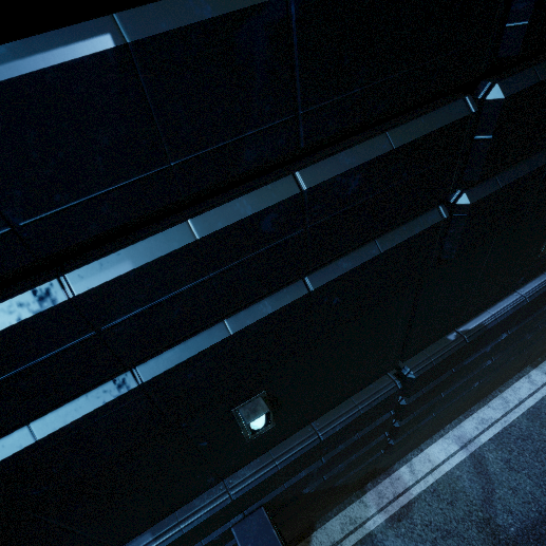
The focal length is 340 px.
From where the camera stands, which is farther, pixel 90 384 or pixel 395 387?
pixel 395 387

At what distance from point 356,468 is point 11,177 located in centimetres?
764

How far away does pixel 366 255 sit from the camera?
3011mm

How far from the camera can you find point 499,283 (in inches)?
223

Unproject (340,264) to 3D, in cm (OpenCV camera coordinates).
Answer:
(56, -6, 293)

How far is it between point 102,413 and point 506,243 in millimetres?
5322

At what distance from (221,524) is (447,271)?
4.76 m

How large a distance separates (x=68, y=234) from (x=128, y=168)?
43 centimetres

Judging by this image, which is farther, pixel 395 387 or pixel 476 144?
pixel 395 387

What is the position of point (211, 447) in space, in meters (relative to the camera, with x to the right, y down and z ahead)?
(-0.72, 2.05, 3.80)

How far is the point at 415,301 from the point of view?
456 cm

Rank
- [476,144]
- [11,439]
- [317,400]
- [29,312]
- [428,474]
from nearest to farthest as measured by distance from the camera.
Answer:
[29,312] < [11,439] < [476,144] < [317,400] < [428,474]

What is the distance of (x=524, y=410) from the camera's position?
10.5 meters

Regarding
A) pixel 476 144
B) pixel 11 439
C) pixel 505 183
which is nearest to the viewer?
pixel 11 439

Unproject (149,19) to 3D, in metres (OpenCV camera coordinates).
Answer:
(-0.50, -1.00, 1.37)

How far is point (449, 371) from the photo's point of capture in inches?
255

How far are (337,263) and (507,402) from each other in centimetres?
1107

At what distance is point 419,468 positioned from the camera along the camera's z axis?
9.63m

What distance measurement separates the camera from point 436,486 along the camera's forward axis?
30.4ft

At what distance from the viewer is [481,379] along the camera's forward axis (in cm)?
824

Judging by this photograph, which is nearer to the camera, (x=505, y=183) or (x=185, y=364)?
(x=185, y=364)

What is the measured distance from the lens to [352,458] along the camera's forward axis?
641cm

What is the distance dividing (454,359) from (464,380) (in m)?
1.74
